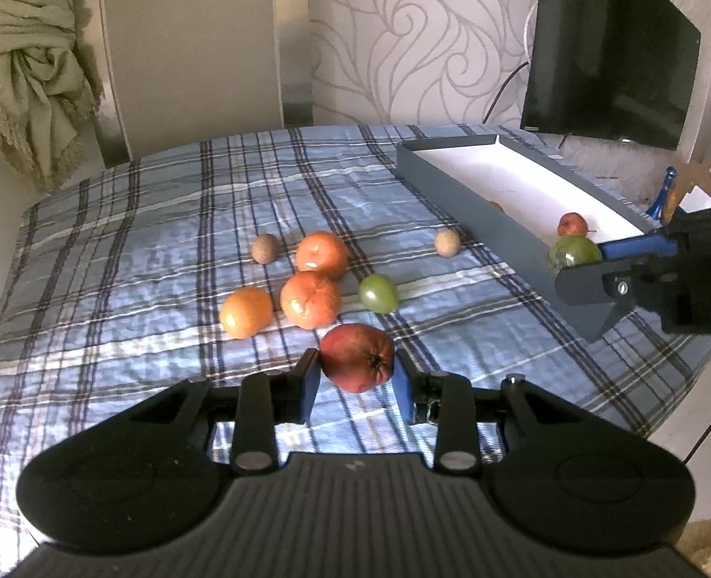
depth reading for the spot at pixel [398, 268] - 279 mm
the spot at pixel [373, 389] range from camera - 192 mm
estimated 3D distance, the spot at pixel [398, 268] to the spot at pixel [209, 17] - 496 mm
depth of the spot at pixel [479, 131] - 531 mm
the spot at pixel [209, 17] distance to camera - 380 mm
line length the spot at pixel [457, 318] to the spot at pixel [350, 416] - 105 mm
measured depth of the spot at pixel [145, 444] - 59 mm
